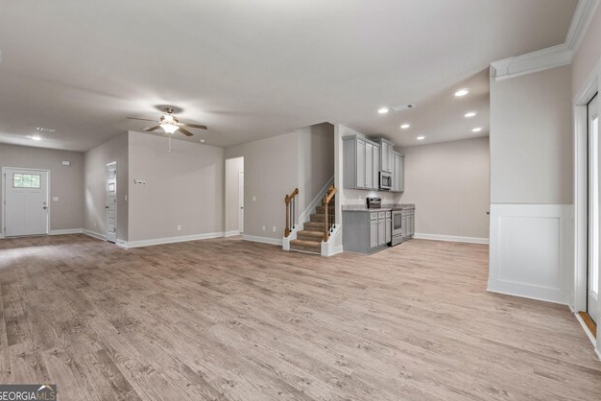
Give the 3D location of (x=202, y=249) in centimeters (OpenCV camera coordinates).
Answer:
(-229, 115, 607)

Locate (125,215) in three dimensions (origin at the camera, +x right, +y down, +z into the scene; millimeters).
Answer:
(-4298, 365, 6400)

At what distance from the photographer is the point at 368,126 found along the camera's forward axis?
5.94m

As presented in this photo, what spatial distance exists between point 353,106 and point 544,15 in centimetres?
264

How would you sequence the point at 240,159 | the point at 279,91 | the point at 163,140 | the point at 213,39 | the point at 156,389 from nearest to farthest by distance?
the point at 156,389 < the point at 213,39 < the point at 279,91 < the point at 163,140 < the point at 240,159

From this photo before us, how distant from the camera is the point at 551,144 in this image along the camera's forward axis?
2872 mm

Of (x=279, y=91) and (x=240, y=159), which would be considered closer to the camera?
(x=279, y=91)

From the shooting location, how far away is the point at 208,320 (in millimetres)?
2492

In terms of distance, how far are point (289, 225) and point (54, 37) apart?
192 inches

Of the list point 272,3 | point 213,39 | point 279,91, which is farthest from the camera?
point 279,91

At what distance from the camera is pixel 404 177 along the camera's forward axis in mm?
8144

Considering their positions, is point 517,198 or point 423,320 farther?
point 517,198

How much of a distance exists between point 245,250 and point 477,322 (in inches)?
180

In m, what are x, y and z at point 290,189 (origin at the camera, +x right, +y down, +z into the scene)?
(-0.25, -0.28, 6.47)

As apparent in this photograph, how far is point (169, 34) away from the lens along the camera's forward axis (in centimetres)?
262

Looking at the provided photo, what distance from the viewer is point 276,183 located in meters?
6.79

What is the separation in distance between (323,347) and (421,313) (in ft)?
4.04

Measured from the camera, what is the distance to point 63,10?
2.30 metres

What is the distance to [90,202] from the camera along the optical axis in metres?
8.54

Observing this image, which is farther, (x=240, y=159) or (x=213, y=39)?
(x=240, y=159)

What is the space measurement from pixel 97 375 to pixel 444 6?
3860 mm

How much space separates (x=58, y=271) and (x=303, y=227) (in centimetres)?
460

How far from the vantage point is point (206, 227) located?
7971mm
